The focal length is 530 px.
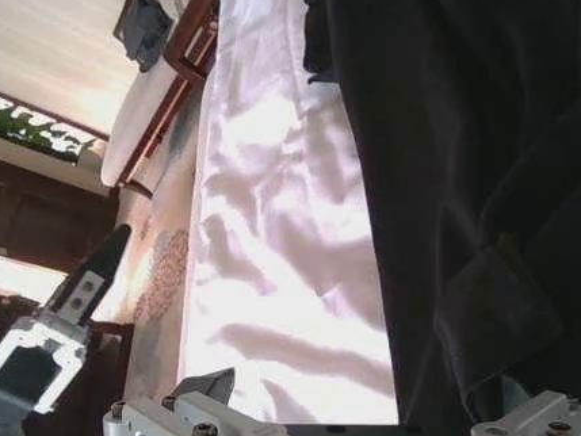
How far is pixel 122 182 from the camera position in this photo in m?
4.043

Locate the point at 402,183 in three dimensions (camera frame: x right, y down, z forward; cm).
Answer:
(7.2, -2.2, 33.5)

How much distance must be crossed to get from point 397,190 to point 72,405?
323.1cm

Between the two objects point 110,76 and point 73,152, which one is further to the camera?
point 73,152

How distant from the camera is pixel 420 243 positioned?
312 mm

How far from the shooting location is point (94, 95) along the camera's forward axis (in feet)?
14.352

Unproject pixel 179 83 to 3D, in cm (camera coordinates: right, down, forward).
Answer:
(-67.8, -82.9, 341.7)

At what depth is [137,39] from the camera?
341.7 cm

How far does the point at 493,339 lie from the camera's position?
0.712 feet

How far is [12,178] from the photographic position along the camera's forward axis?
497.7 centimetres

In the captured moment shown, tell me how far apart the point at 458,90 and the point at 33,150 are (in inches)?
216.78

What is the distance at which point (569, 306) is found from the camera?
0.220 meters

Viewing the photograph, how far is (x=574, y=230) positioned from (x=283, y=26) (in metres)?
0.525

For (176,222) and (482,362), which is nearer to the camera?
(482,362)

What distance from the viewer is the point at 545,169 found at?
0.249 meters

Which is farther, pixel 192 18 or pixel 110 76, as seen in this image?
pixel 110 76

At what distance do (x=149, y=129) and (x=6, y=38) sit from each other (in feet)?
4.237

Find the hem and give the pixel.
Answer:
(555,333)
